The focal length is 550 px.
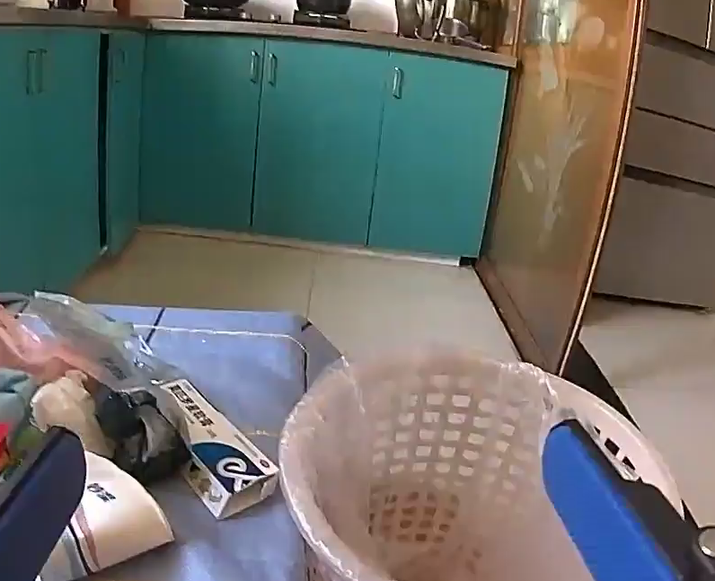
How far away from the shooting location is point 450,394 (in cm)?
46.3

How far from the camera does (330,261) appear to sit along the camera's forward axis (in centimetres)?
190.2

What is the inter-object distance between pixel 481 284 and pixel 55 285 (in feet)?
4.484

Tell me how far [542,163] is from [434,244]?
23.39 inches

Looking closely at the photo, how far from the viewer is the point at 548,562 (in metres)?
0.401

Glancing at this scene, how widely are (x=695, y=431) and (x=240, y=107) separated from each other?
170.5 cm

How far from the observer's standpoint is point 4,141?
94.8cm

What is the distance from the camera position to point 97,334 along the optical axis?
34.3cm

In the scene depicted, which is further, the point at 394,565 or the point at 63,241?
the point at 63,241

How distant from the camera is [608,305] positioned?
1886mm

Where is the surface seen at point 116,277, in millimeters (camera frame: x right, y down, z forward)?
(-727, -38, 1563)

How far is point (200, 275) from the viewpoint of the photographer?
5.470ft

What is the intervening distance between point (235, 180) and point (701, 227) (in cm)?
174.2

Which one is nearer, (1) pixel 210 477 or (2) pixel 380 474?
(1) pixel 210 477

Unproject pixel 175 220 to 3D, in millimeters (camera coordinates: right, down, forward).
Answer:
(-656, -252, 1916)

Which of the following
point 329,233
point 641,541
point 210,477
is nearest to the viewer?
point 641,541

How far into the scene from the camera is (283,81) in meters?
1.732

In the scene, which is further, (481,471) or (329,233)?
(329,233)

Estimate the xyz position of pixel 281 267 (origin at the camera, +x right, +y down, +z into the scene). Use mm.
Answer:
(-248, -76, 1797)

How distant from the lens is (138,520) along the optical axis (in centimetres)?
27.6

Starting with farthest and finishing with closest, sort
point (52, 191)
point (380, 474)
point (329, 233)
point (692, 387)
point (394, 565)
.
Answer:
point (329, 233) → point (692, 387) → point (52, 191) → point (394, 565) → point (380, 474)

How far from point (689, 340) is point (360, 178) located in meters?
1.313

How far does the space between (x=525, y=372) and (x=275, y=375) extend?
21.7cm
